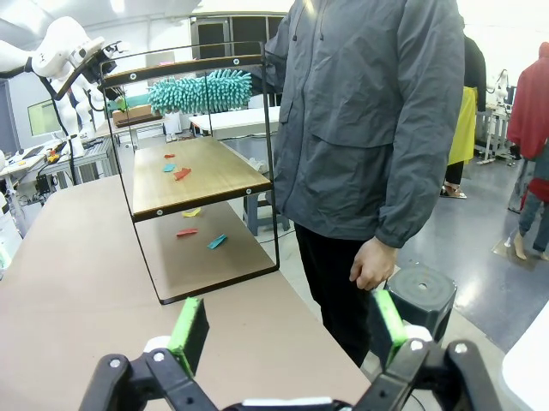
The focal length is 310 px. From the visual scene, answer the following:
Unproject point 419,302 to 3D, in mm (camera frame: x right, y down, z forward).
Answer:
(518, 320, 995)

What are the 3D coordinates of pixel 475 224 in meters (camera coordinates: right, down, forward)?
(1.632, 0.091, 2.153)

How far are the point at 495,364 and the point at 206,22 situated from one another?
6939 mm

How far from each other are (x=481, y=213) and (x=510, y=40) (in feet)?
12.144

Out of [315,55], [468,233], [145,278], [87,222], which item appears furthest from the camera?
[468,233]

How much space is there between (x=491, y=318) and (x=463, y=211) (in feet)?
4.307

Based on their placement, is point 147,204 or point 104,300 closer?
point 147,204

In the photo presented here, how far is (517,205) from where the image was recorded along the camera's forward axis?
2233 millimetres

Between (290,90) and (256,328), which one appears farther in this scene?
(290,90)

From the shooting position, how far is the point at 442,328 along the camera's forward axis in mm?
1100

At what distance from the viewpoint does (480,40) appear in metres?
3.883

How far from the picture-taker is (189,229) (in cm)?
66.9

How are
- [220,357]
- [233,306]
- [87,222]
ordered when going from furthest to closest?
[87,222] > [233,306] > [220,357]

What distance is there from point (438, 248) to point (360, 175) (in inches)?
65.93

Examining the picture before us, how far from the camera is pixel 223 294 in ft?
1.559

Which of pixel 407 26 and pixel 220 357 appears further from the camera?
pixel 407 26

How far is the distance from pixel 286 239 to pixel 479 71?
7.395 ft

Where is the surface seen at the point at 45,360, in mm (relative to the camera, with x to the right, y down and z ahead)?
(-343, 220, 330)

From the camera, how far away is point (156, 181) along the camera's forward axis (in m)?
0.484

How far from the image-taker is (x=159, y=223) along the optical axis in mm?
704

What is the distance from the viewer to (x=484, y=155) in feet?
12.481

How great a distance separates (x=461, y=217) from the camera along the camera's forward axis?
7.449 ft

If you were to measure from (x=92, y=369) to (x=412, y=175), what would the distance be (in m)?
0.571
